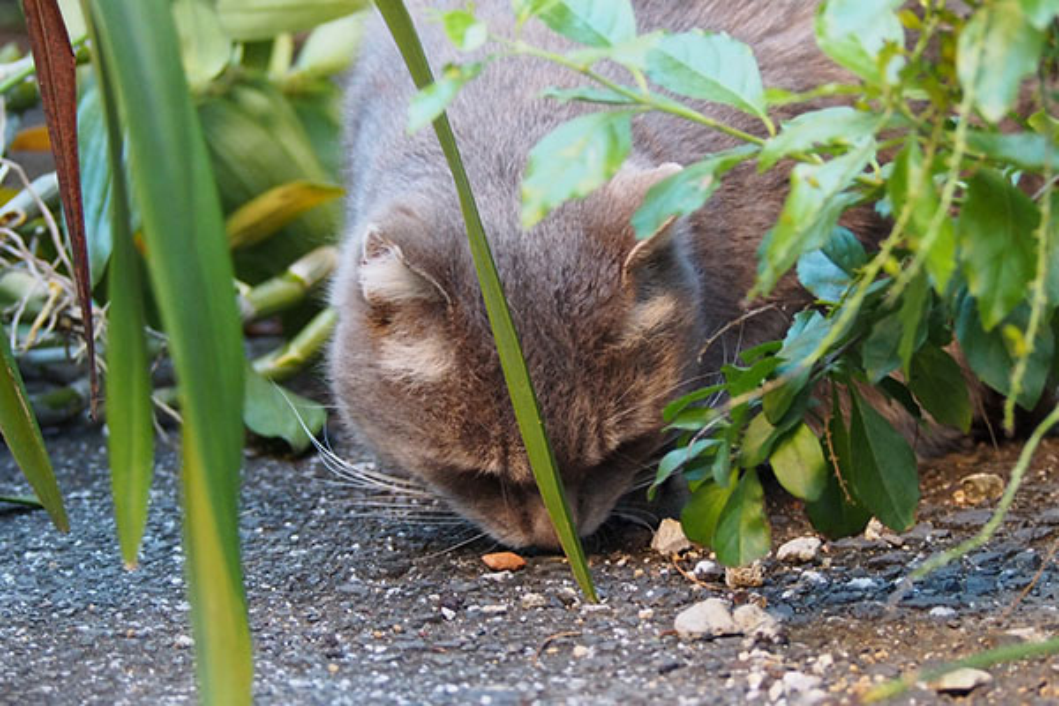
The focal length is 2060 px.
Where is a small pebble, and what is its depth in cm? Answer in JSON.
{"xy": [961, 682], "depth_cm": 56.2}
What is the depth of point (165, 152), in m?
0.490
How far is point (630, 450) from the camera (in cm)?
71.4
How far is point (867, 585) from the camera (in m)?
0.646
